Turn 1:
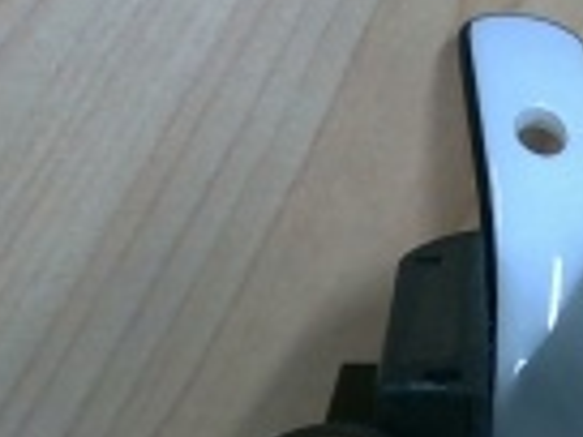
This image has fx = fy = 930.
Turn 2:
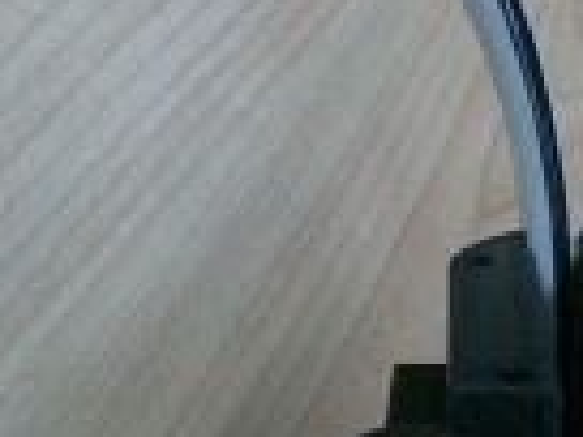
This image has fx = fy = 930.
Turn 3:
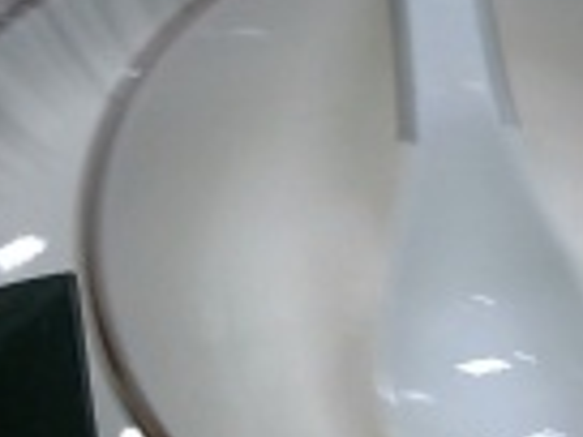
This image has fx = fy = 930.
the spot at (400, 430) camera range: 15 centimetres.
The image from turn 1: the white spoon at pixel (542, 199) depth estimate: 10 centimetres.
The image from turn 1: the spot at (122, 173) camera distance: 12 centimetres.
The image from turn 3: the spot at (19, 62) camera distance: 20 centimetres.
